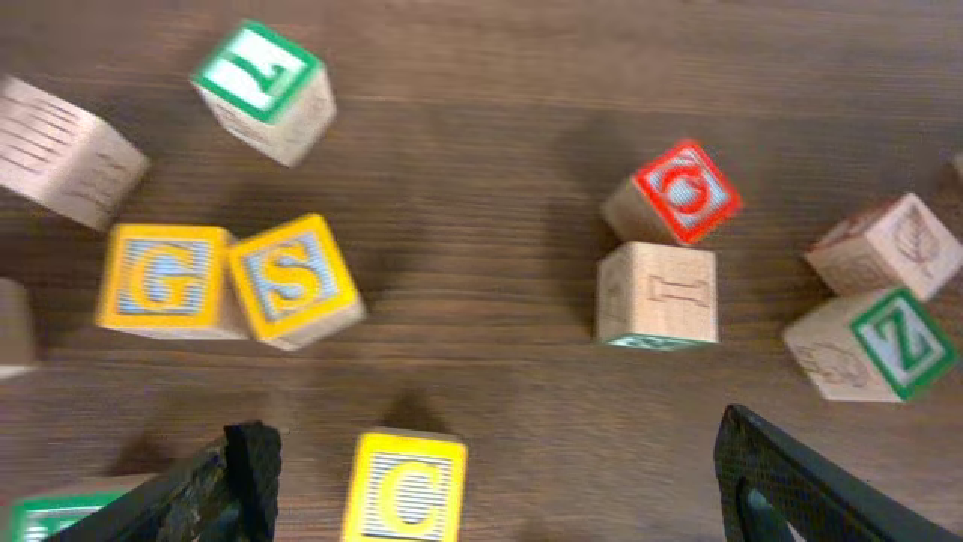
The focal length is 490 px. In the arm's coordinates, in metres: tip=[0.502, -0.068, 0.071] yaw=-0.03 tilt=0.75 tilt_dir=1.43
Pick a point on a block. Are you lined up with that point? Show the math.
Block: pixel (71, 164)
Where the gripper would land, going straight down: (460, 435)
Offset right in the image ≈ -0.120 m
Offset up in the image ≈ 0.077 m
Image right, in the arm's axes = (cos(yaw), sin(yaw)) = (cos(-0.03), sin(-0.03)) = (1.000, -0.030)
Image up, in the arm's axes = (-sin(yaw), cos(yaw)) = (0.030, 1.000)
Move = offset right × image right + offset up × image up = -0.120 × (1.000, -0.030) + 0.077 × (0.030, 1.000) = (-0.118, 0.081) m
Goal = tip + move = (0.502, -0.068) + (-0.118, 0.081) = (0.384, 0.013) m
Distance to move = √((-0.118)² + 0.081²) = 0.143 m
Lined up (within 0.02 m)? 0.143 ≥ 0.02, so no
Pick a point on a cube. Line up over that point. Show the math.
Cube: pixel (656, 279)
Where the gripper would land, going straight down: (460, 435)
Offset right in the image ≈ 0.063 m
Offset up in the image ≈ 0.048 m
Image right, in the arm's axes = (cos(yaw), sin(yaw)) = (cos(-0.03), sin(-0.03)) = (1.000, -0.030)
Image up, in the arm's axes = (-sin(yaw), cos(yaw)) = (0.030, 1.000)
Move = offset right × image right + offset up × image up = 0.063 × (1.000, -0.030) + 0.048 × (0.030, 1.000) = (0.064, 0.046) m
Goal = tip + move = (0.502, -0.068) + (0.064, 0.046) = (0.566, -0.022) m
Distance to move = √(0.064² + 0.046²) = 0.079 m
Lined up before moving (within 0.02 m)? 0.079 ≥ 0.02, so no
